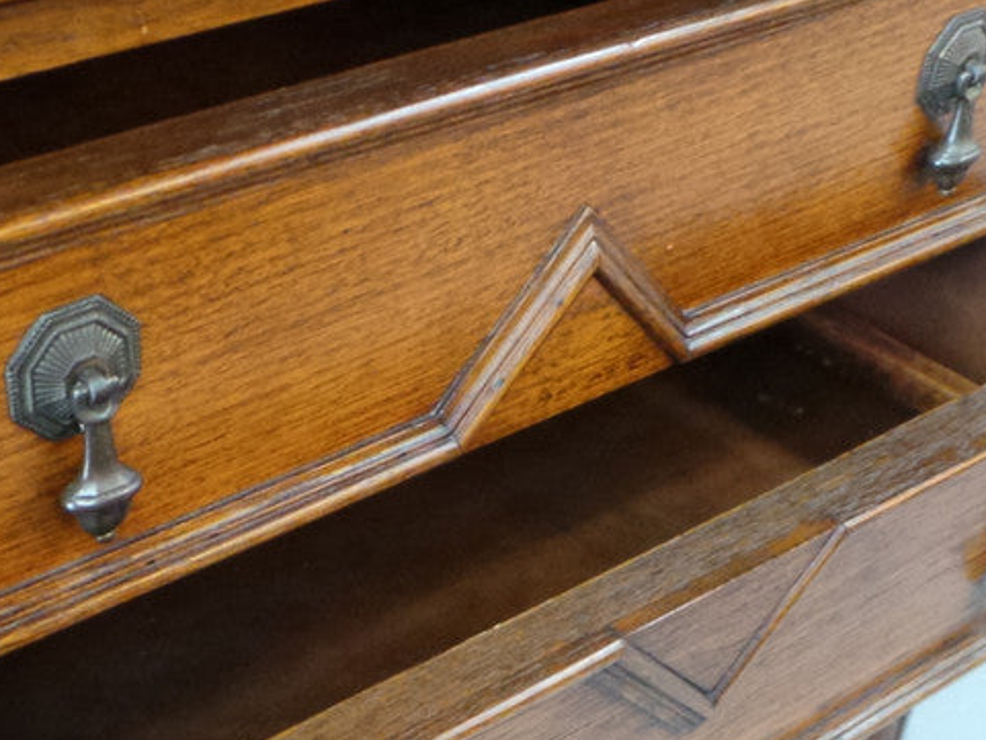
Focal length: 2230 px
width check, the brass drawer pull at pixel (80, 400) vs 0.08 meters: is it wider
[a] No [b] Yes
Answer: a
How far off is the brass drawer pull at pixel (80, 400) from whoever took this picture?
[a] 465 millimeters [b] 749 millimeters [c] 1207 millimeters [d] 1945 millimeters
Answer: b
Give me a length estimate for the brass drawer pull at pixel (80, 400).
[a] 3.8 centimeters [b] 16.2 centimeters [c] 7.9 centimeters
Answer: c
